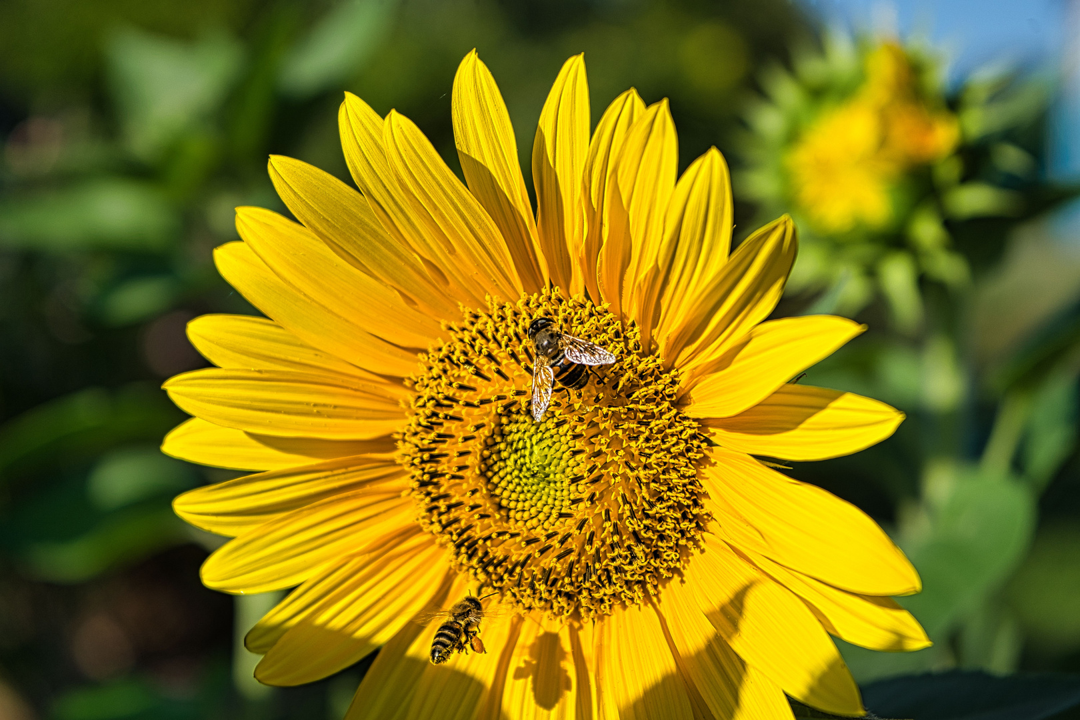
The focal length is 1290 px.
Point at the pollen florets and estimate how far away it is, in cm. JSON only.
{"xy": [555, 467], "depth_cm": 23.8}
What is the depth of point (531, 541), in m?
0.238
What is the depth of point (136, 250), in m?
0.337
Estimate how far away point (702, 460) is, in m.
0.222
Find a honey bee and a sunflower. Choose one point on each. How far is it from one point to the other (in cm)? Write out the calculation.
Honey bee: pixel (559, 362), depth: about 22.2 cm
Sunflower: pixel (864, 172), depth: about 29.3 cm
Gap in the image plane: about 8.2 cm
Depth gap = 29.3 - 22.2 = 7.1 cm
Distance = sqrt(gap in the image plane^2 + depth gap^2) = sqrt(8.2^2 + 7.1^2) = 10.8 cm
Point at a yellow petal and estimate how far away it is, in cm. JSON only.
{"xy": [647, 209], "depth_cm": 20.7}
